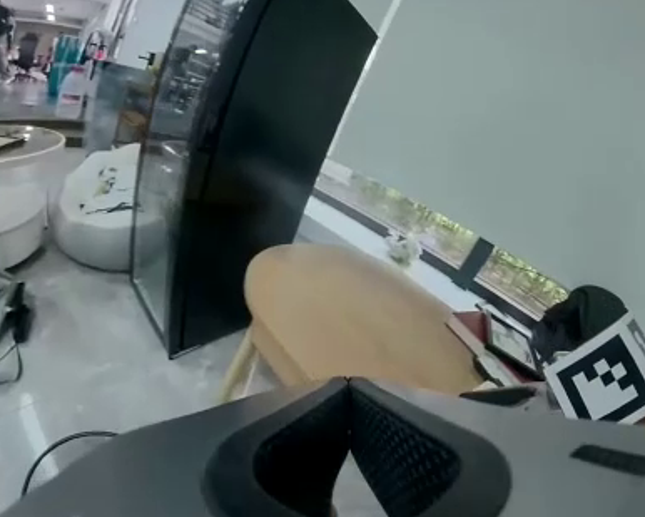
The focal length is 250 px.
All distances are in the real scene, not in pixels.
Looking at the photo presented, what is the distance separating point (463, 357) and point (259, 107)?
661mm

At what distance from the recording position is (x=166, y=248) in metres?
0.563

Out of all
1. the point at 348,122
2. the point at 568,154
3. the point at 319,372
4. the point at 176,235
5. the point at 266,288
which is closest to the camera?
the point at 319,372

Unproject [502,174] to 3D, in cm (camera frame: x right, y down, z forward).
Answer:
(67.7, -32.3, 79.8)

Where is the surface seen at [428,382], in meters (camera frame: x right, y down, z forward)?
(0.166, 0.198, 0.357)

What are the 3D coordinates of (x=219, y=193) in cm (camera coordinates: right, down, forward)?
(-22.5, -14.1, 52.9)

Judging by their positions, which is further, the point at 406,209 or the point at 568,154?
the point at 406,209

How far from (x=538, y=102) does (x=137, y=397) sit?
63.40 inches

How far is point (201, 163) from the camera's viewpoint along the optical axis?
46.2 cm

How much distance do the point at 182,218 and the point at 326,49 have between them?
49.5cm

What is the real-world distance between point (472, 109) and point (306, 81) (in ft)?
2.342

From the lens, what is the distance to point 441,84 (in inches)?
33.37

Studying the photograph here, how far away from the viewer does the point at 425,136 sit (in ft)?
3.054

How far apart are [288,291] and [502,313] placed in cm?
94.9

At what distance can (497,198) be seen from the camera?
824mm

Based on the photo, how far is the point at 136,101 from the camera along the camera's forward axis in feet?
5.185

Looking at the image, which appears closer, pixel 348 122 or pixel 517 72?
pixel 517 72

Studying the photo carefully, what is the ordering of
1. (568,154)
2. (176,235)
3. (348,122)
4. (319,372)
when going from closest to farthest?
(319,372), (176,235), (568,154), (348,122)

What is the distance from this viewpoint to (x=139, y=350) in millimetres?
666

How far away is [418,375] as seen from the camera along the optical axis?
0.364 metres

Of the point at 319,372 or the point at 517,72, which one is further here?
the point at 517,72

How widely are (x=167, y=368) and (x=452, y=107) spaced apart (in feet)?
4.458

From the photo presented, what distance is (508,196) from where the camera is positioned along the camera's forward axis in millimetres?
800
